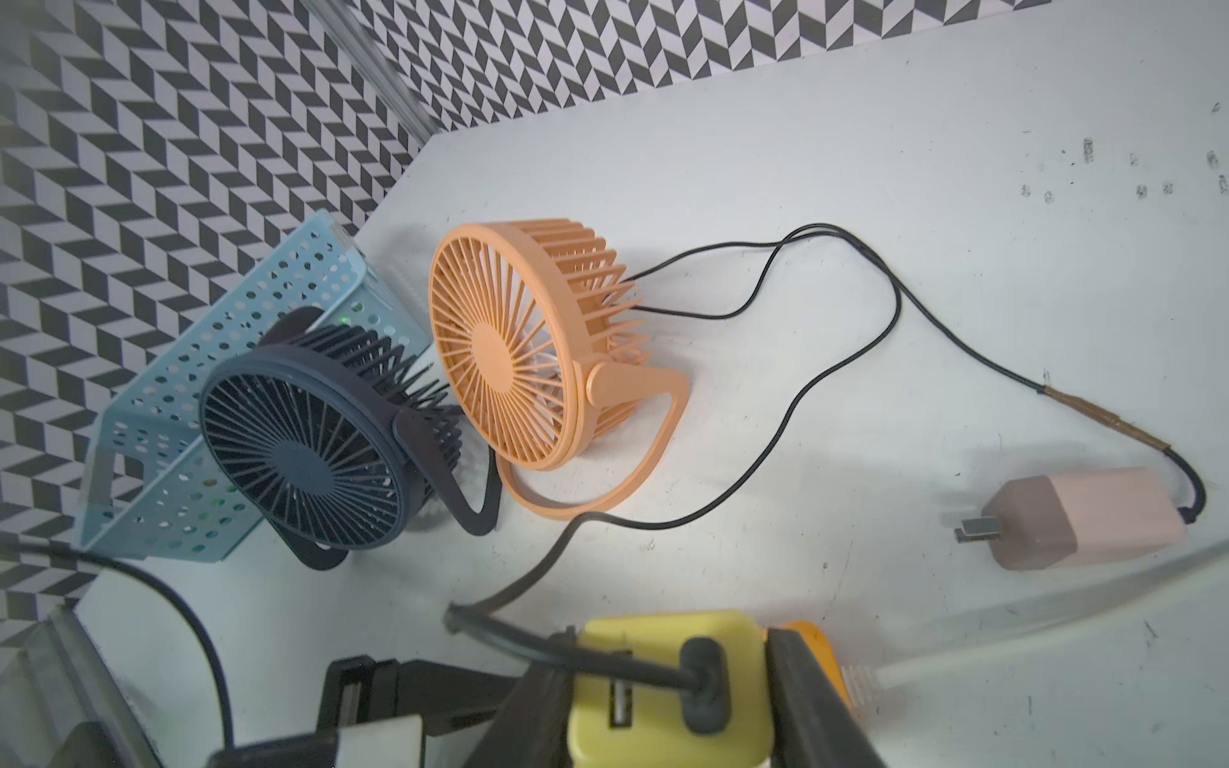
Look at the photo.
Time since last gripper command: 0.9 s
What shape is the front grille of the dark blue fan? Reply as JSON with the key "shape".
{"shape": "round"}
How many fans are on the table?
Two fans
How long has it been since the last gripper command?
It has been 0.9 s since the last gripper command.
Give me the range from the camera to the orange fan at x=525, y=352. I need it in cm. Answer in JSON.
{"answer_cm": 20.9}
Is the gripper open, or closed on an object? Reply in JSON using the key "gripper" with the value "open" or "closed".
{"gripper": "closed"}
